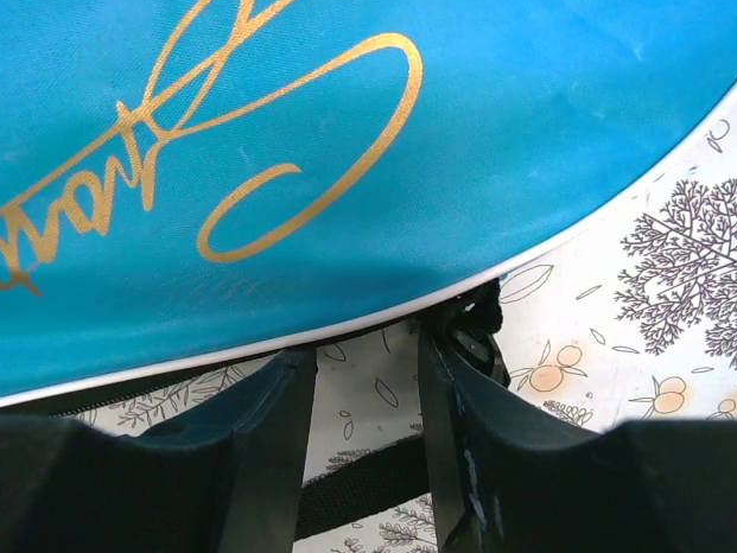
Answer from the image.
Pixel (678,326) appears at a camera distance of 0.156 metres.
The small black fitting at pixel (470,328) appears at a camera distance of 0.135 metres.
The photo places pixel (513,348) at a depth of 0.156 metres.
